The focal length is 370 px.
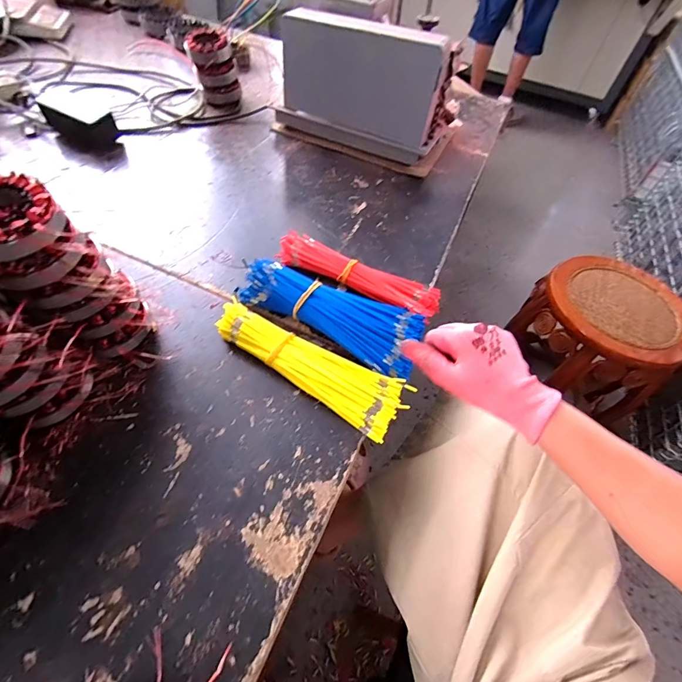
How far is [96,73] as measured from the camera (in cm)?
86.7

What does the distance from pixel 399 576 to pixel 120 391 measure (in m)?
0.376

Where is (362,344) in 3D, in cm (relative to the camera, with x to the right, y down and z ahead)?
(2.6, 0.4, 45.7)

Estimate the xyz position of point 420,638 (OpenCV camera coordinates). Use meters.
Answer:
(0.083, 0.310, 0.390)

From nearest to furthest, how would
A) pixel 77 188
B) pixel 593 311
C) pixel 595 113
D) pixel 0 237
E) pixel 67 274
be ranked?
1. pixel 0 237
2. pixel 67 274
3. pixel 77 188
4. pixel 593 311
5. pixel 595 113

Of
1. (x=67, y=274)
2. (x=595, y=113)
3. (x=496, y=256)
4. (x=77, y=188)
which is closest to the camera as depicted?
(x=67, y=274)

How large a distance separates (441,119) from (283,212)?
0.371 meters

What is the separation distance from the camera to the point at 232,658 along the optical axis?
0.957 feet

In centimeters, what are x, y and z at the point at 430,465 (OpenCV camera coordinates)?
(11.4, 15.8, 47.8)

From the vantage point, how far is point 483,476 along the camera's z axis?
42.3cm

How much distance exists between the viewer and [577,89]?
212.8cm

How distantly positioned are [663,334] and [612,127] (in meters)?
1.933

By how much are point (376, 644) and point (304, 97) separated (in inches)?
43.09

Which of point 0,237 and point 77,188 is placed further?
point 77,188

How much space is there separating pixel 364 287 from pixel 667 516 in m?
0.385

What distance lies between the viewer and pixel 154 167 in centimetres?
70.5

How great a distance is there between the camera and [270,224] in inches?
24.00

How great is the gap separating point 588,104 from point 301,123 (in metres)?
2.256

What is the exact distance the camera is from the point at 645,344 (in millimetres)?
781

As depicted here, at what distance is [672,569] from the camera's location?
12.19 inches

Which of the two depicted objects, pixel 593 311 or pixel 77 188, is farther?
pixel 593 311

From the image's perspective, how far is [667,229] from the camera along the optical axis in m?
1.088

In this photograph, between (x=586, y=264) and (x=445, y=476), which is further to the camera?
(x=586, y=264)
